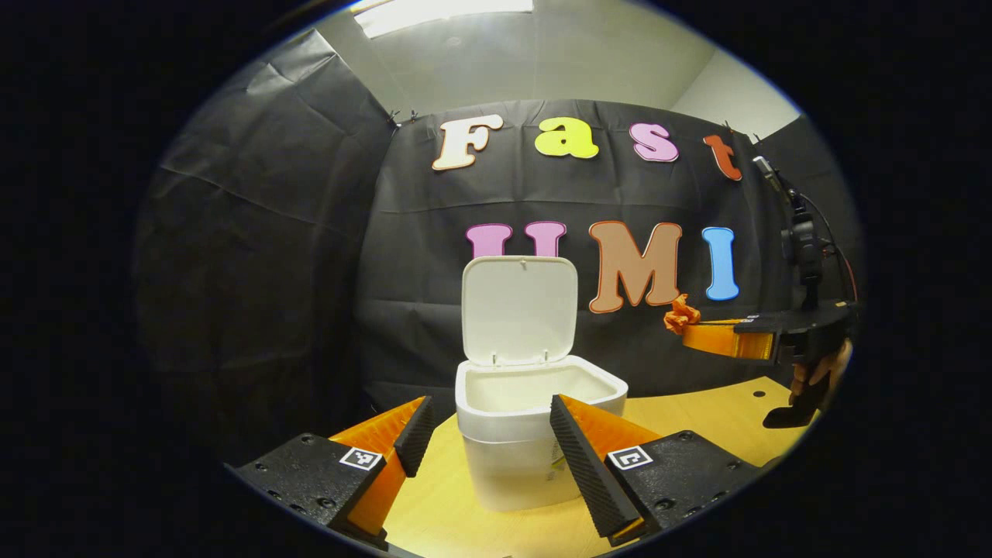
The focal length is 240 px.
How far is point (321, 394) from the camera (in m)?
0.512
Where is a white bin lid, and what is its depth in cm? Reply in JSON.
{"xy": [518, 287], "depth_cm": 37.9}
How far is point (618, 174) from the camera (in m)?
0.668
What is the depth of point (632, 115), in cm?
63.4
